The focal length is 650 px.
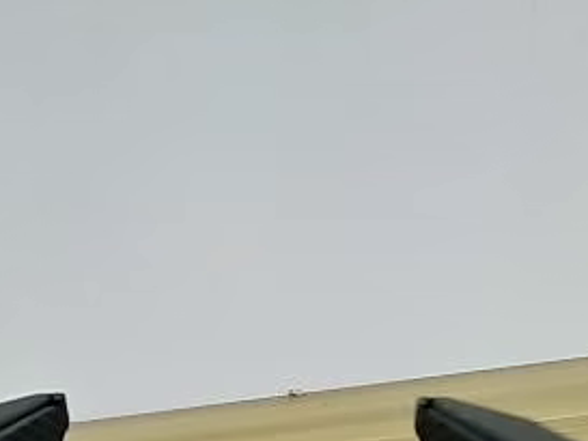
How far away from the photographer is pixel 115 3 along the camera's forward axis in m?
0.722

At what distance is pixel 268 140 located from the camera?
73.1 cm

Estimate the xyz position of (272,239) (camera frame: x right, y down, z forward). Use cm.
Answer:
(-2.4, 2.2, 73.3)

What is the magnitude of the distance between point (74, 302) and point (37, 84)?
0.238 metres

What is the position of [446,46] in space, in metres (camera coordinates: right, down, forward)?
(0.152, -0.172, 0.738)

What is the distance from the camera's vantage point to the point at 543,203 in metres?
0.746

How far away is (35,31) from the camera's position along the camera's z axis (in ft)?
2.354

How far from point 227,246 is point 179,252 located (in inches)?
2.12

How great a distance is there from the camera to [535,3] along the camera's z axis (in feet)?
2.430

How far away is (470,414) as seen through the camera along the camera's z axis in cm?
8.8

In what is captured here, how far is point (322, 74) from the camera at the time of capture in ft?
2.405

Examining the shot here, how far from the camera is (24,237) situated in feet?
2.360

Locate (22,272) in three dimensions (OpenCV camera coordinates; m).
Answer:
(-0.310, 0.056, 0.719)

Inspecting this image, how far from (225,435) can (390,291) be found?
0.250 metres

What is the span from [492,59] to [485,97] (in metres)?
0.037

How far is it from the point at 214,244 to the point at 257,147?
0.373 ft

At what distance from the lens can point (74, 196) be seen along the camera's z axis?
0.721 m

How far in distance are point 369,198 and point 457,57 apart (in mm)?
163
